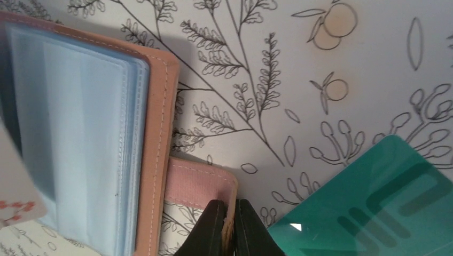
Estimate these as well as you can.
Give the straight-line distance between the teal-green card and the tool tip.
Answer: 2.1 inches.
